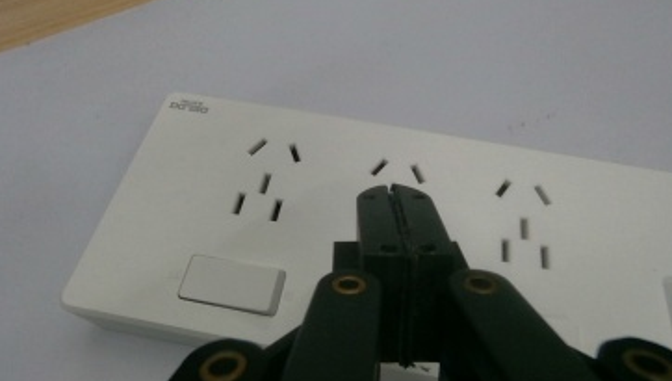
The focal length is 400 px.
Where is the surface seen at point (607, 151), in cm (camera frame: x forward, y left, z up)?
(17.7, -12.3, 1.8)

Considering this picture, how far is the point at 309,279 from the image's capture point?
12.2 centimetres

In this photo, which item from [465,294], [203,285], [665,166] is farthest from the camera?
[665,166]

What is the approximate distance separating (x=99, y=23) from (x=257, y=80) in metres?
0.10

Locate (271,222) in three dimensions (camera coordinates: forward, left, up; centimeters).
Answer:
(13.1, 2.1, -1.0)

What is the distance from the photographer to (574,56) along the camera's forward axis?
0.21 metres

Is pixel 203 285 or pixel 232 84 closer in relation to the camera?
pixel 203 285

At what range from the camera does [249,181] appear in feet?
0.46

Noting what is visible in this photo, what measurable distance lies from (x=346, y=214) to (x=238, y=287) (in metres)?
0.04

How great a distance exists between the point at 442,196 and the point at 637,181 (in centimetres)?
7.3

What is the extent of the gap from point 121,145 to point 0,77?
0.08 m

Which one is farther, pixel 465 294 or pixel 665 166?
pixel 665 166

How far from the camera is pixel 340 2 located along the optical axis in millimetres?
226

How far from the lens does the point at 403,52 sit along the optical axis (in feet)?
0.68

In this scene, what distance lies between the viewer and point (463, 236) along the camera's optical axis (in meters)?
0.13

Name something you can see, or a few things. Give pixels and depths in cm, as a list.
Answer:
- blank rectangular button [231, 283]: 12.1 cm
- white power strip [312, 246]: 12.7 cm

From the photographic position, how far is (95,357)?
0.13 metres

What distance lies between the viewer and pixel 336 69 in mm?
200
